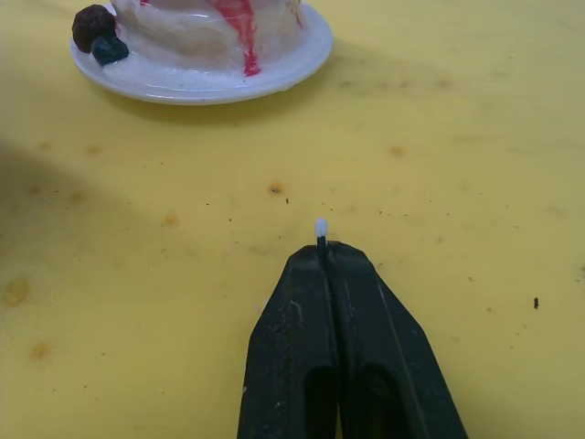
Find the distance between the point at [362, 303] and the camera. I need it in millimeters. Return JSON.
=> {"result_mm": 70}
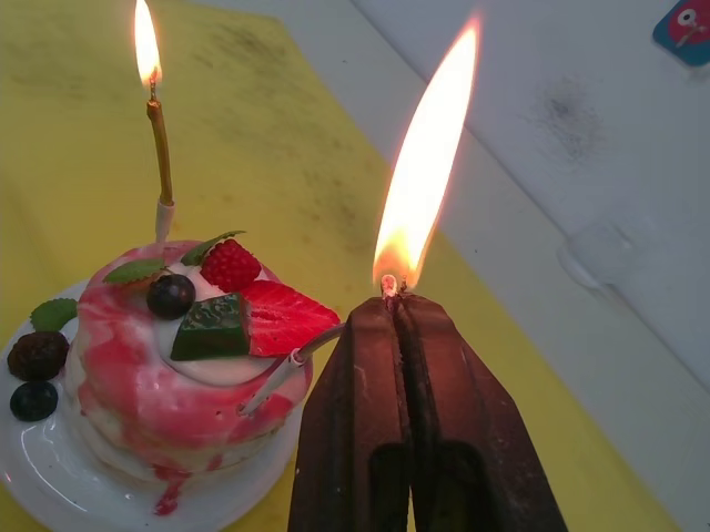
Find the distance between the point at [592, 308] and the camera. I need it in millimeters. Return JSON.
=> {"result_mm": 431}
